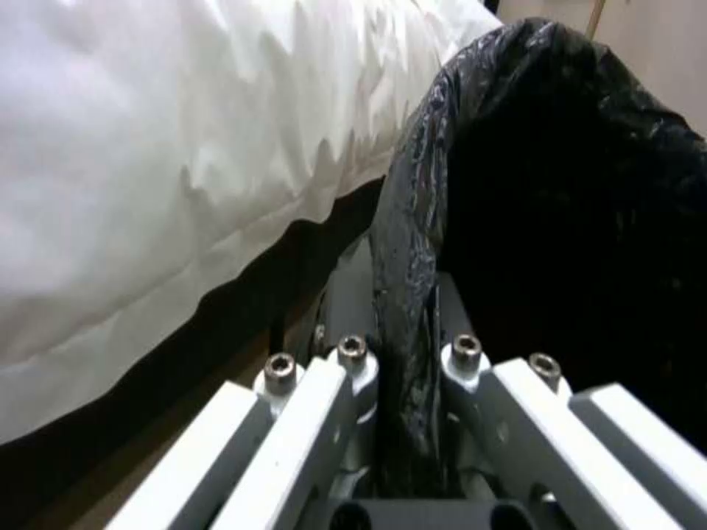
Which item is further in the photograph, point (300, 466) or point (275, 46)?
point (275, 46)

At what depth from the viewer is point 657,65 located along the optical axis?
40.84 inches

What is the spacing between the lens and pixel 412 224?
107 mm

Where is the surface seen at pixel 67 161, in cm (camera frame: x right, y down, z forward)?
(-15.6, -4.2, 19.4)

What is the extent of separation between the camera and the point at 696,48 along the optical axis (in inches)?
39.02

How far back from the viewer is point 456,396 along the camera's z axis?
0.289 ft

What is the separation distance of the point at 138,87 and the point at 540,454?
0.251m

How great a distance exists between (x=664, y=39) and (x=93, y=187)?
1.401 m

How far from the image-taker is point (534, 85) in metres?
0.157

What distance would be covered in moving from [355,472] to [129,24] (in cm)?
23.4

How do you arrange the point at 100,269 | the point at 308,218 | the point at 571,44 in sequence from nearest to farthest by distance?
the point at 571,44 → the point at 100,269 → the point at 308,218

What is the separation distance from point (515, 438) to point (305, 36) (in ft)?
1.146

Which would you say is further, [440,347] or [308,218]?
[308,218]

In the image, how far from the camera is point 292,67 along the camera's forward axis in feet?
1.104

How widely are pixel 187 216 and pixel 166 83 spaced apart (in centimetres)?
7.1

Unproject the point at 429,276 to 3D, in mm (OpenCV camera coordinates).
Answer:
(22, 3, 102)

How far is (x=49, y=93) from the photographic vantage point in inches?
7.26

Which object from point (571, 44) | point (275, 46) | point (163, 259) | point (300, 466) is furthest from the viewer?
point (275, 46)

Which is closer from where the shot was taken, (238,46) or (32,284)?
(32,284)

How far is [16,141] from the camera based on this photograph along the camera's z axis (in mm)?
176

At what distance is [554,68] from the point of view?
155 mm

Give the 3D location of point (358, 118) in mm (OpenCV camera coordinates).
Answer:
(8, -140, 463)

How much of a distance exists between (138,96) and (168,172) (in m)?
0.040
